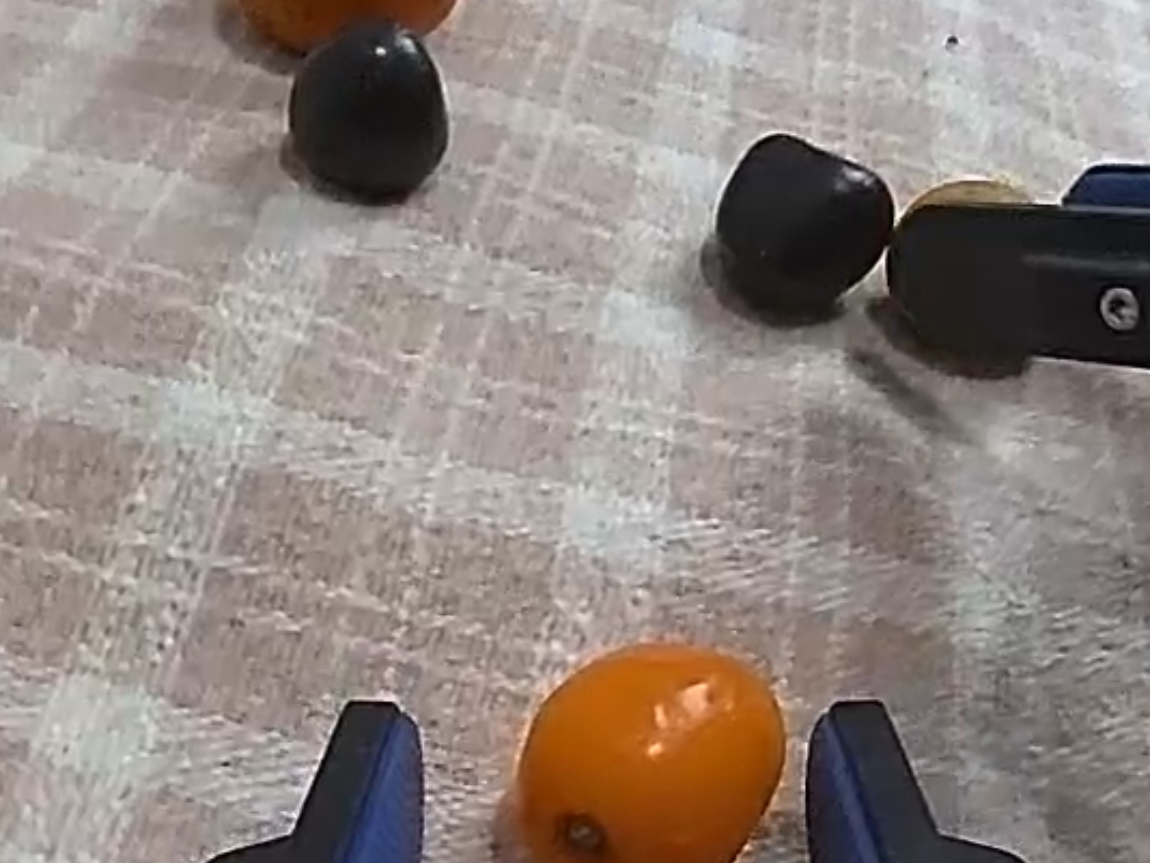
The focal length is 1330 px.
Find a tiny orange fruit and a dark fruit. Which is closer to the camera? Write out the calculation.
Tiny orange fruit: pixel (647, 771), depth ≈ 11.4 cm
Dark fruit: pixel (373, 119), depth ≈ 17.6 cm
Compare the depths: 11.4 < 17.6
Closer: tiny orange fruit
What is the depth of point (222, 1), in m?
0.212
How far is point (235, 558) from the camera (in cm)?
14.0
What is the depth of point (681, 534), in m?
0.156
